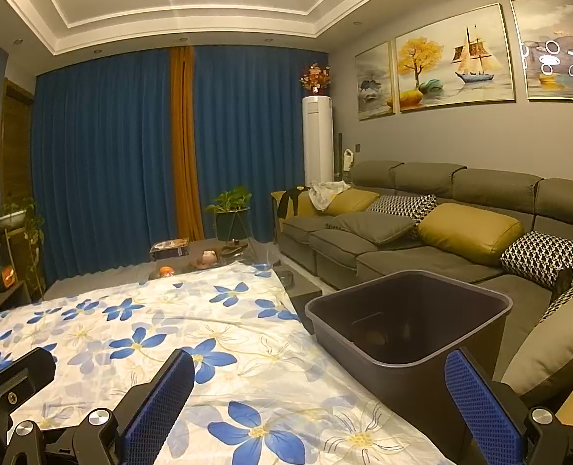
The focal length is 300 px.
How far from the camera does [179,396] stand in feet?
0.290

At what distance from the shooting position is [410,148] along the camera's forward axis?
2.499 metres

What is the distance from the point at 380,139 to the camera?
9.416ft

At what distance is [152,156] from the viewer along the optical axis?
3.027 meters

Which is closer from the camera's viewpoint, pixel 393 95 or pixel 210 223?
pixel 393 95

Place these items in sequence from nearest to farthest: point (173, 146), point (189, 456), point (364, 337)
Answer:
1. point (189, 456)
2. point (364, 337)
3. point (173, 146)

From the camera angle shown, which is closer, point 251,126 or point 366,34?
point 366,34

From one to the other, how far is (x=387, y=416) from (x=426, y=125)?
252.0 cm

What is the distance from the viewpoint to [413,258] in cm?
153.8

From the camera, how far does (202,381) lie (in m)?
0.341

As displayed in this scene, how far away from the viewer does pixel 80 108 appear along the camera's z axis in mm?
2607

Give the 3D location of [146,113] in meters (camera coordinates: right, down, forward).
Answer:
(-1.536, -1.328, 2.919)

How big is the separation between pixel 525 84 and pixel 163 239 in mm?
3558

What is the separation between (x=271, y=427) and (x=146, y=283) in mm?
552

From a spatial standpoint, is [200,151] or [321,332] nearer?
[321,332]

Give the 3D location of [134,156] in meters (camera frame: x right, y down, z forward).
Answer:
(-1.646, -0.856, 2.951)

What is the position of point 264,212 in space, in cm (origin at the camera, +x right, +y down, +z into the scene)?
(-25.8, -23.6, 358.2)

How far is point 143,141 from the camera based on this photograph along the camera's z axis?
9.716 feet

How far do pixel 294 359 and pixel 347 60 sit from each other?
3.615 metres

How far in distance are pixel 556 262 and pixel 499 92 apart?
128.5 centimetres

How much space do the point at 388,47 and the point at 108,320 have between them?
308.1cm

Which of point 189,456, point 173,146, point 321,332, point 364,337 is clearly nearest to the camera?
point 189,456

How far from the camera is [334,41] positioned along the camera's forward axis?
3123 millimetres
